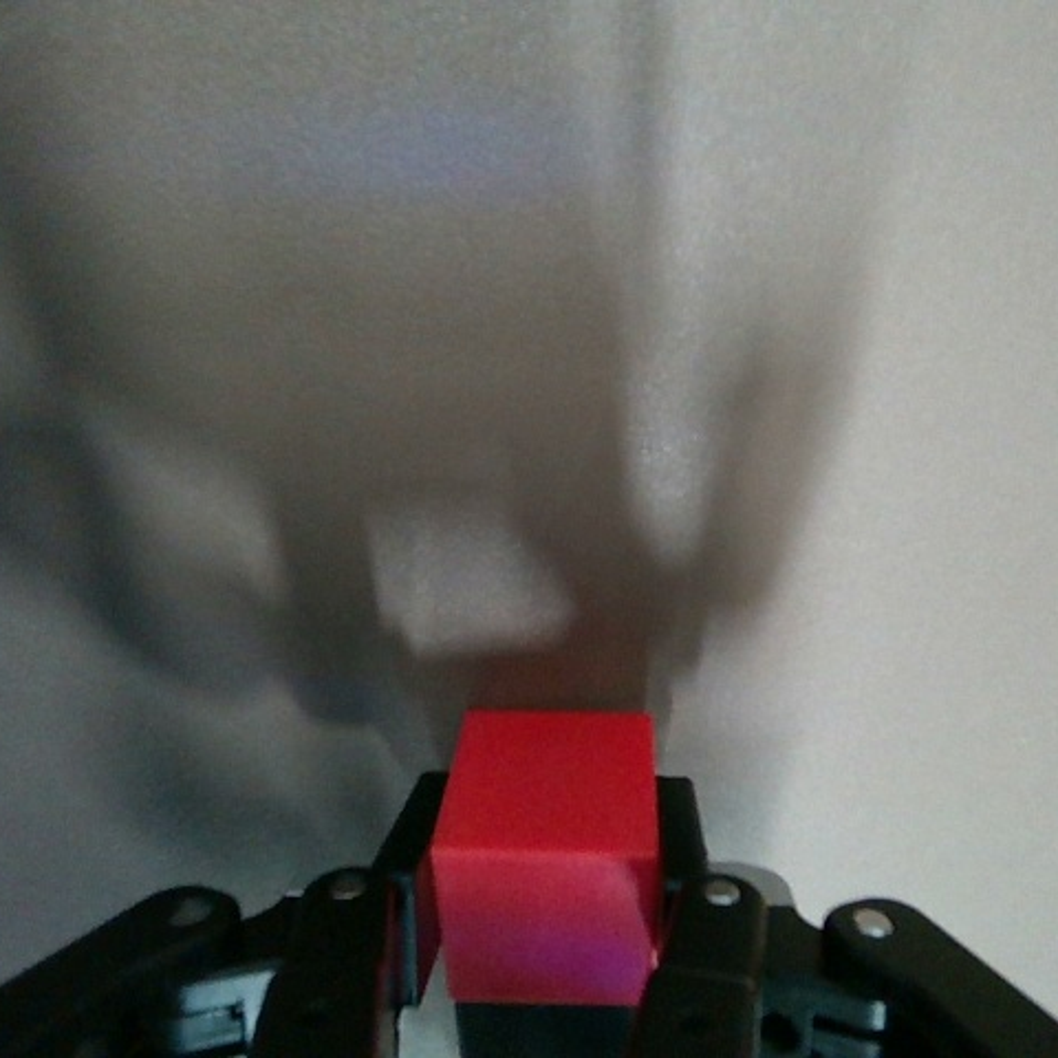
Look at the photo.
Operator: Whats the length of the red cube located at 545,849
Robot: 4.8 cm.
Operator: Before the grasp: does the red cube located at 545,849 fit within a 2 cm grip aperture?
Robot: No.
